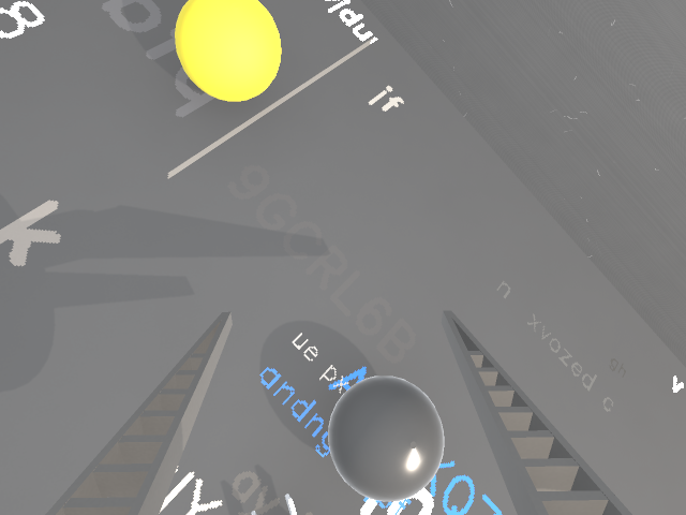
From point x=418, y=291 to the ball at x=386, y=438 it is 8.1 centimetres.
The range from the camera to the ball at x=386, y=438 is 13.2 centimetres.
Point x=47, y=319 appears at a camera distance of 14.4 centimetres.
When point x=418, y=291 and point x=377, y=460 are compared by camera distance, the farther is point x=418, y=291.
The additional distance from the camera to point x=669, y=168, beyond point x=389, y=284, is 31.0 centimetres.
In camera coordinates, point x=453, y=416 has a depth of 18.7 centimetres.
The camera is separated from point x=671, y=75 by 44.2 centimetres.
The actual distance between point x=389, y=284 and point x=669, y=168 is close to 50.7 centimetres.
